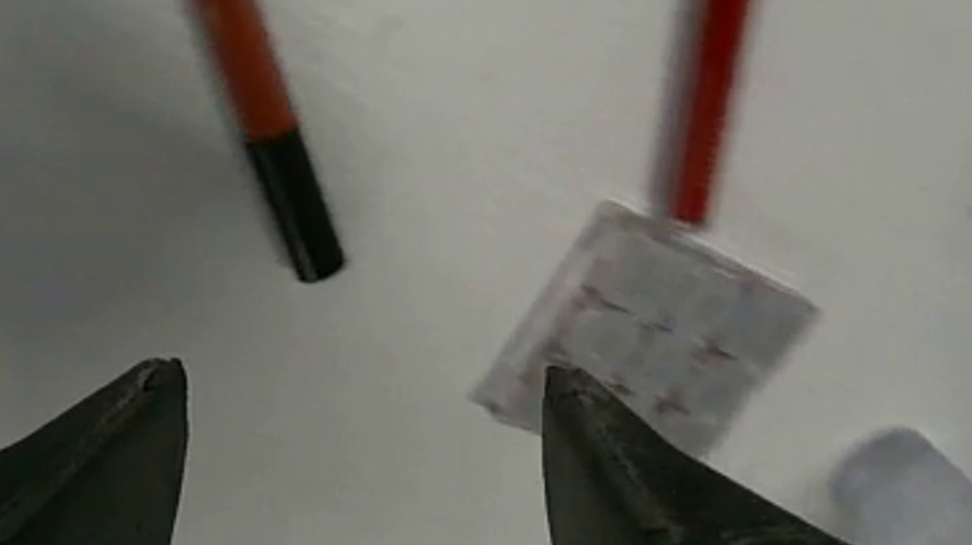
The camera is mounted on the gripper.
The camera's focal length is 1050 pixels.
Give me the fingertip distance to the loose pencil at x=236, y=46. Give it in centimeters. 9.5 cm.
